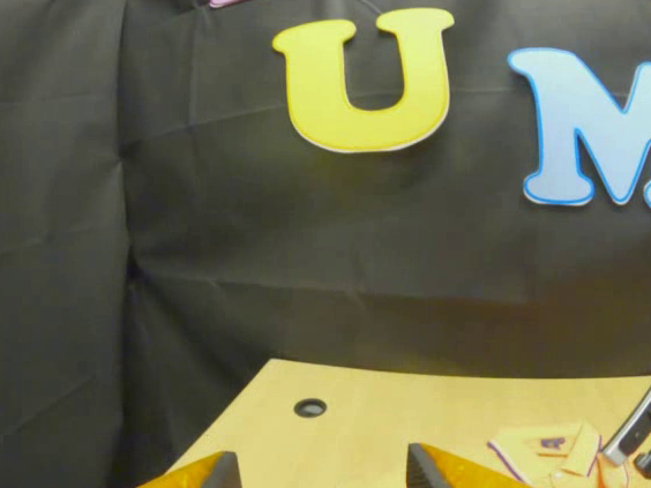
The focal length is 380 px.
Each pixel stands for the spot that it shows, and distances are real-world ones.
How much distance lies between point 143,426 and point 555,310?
1.091 meters

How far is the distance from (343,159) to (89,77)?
77.0cm

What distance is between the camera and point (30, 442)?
0.492 m

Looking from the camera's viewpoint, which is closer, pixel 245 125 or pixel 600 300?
pixel 600 300

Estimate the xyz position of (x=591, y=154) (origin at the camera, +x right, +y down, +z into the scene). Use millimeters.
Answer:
(482, -204, 529)

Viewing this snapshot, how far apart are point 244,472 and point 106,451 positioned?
0.558m

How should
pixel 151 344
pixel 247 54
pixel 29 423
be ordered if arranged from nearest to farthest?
1. pixel 29 423
2. pixel 247 54
3. pixel 151 344

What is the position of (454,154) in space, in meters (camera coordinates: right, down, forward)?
(0.231, -0.190, 0.624)

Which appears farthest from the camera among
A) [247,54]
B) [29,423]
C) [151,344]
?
[151,344]

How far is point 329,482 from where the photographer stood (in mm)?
406

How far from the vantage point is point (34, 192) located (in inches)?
25.14

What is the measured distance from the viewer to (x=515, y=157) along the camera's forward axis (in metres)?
0.591

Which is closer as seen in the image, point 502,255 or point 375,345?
point 502,255

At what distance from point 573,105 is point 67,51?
1195 mm

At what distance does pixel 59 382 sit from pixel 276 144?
77.8 centimetres

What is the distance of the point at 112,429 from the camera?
0.725 m

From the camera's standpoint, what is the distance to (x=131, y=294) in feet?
2.954

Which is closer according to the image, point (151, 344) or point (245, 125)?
point (245, 125)

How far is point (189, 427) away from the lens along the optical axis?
916mm

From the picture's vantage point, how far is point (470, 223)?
2.040 feet

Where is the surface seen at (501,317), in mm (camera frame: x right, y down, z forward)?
(325, 146, 610)

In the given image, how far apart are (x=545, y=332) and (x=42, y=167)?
114.6 cm

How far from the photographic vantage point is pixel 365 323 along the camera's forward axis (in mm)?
690
